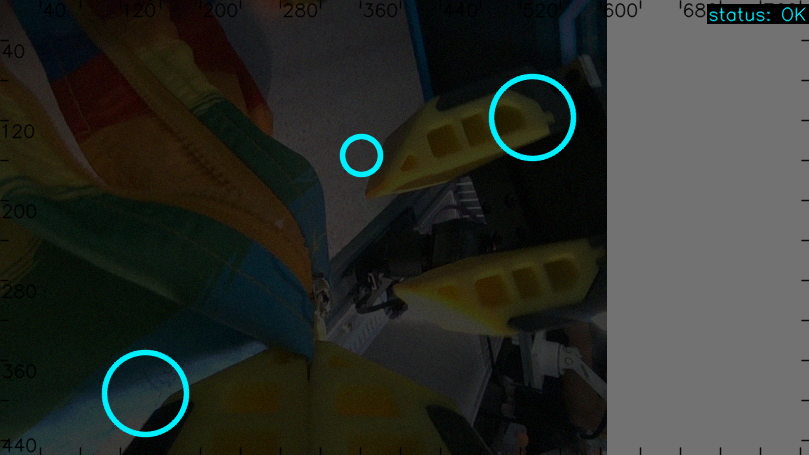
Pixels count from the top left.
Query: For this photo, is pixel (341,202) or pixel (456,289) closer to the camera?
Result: Comparing how far pixel (341,202) and pixel (456,289) are from the camera, the nearer is pixel (456,289).
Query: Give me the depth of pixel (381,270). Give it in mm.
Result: The photo places pixel (381,270) at a depth of 516mm.
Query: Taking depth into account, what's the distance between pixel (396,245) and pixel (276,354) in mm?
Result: The distance of pixel (396,245) from pixel (276,354) is about 444mm.
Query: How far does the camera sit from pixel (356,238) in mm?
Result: The camera is separated from pixel (356,238) by 487mm.
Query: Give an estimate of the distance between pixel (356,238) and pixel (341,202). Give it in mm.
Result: The real-world distance between pixel (356,238) and pixel (341,202) is approximately 55mm.
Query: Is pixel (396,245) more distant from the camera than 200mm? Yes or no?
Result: Yes.
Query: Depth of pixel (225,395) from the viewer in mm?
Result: Relative to the camera, pixel (225,395) sits at a depth of 68mm.
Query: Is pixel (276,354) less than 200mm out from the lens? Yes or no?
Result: Yes.
